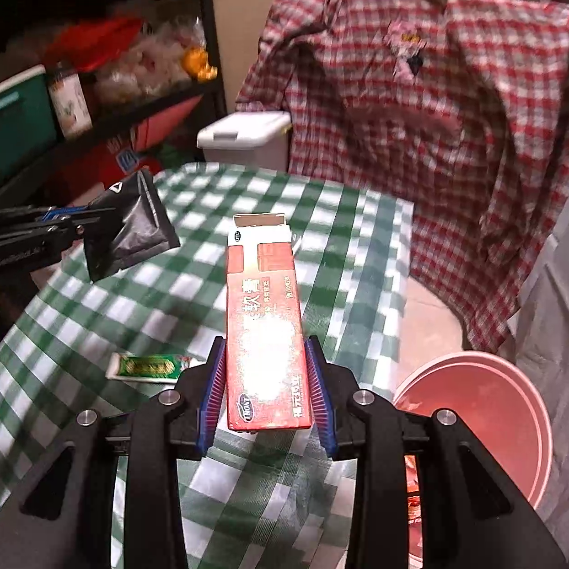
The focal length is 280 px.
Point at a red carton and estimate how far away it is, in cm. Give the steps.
Location: (266, 360)
Edges: (227, 324), (300, 320)
Size in pixels = √((300 - 227)² + (324 - 320)²) = 73 px
Actual size ≈ 3.2 cm
Depth = focal length × actual size / size in pixels = 280 × 3.2 / 73 = 12.3 cm
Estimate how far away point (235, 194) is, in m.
0.444
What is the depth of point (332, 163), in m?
0.752
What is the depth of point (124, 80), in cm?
46.3
